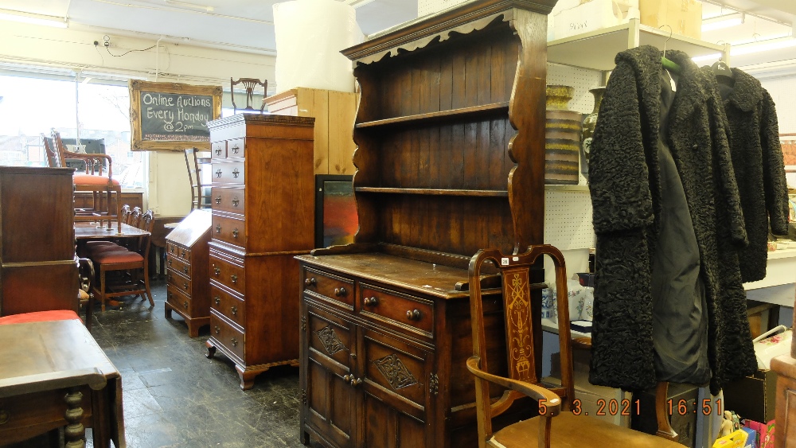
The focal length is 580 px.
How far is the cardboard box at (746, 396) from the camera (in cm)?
261.9
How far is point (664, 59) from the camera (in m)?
1.946
